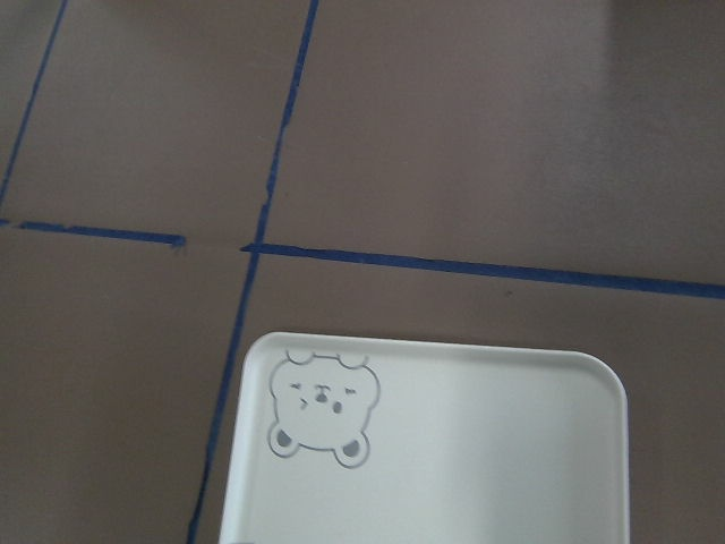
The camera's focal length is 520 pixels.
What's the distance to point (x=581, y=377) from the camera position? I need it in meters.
0.386 meters.
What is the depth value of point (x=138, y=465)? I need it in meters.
0.498 meters.
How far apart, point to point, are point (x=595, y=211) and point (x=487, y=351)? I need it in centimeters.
14.1 centimeters.
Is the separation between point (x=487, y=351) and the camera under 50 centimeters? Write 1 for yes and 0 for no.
1
